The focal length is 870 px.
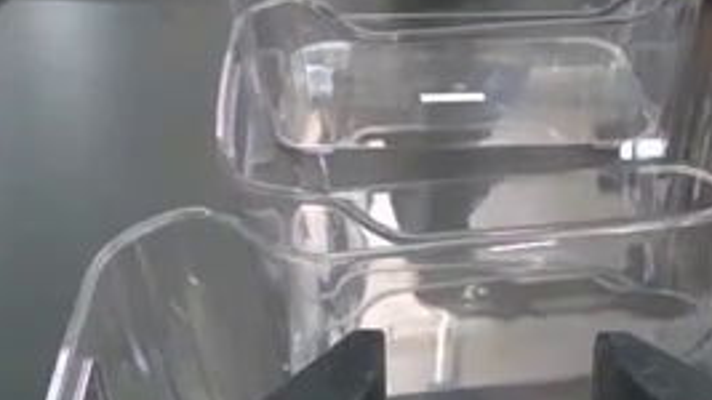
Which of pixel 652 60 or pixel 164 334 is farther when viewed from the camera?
pixel 652 60

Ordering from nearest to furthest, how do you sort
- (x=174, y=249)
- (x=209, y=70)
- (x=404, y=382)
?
(x=174, y=249) → (x=404, y=382) → (x=209, y=70)

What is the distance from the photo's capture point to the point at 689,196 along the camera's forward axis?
0.448 meters

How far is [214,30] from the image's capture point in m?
0.681

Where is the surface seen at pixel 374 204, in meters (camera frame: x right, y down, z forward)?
(0.011, 0.002, 0.463)

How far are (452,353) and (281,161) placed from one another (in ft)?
0.602

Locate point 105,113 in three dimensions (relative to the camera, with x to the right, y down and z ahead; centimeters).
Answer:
(-16.0, -5.6, 57.3)

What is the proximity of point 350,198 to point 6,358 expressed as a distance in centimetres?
18.3

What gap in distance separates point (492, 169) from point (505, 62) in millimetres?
134

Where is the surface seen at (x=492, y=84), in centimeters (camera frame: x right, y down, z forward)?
(9.1, -7.6, 56.9)

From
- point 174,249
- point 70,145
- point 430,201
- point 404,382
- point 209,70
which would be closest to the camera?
point 174,249

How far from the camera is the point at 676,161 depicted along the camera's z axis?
0.475 metres

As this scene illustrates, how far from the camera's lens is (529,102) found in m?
0.545

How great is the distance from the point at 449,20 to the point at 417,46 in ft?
0.182

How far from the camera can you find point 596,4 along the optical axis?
0.669m

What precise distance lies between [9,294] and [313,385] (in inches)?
14.62

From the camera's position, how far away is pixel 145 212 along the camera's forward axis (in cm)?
47.3

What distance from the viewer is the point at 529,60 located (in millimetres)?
591

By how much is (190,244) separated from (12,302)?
0.165 meters

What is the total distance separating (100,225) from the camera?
0.466 metres

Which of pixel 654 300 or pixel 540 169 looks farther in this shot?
pixel 540 169

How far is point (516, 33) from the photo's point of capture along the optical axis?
24.71 inches

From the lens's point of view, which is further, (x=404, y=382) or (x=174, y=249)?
(x=404, y=382)
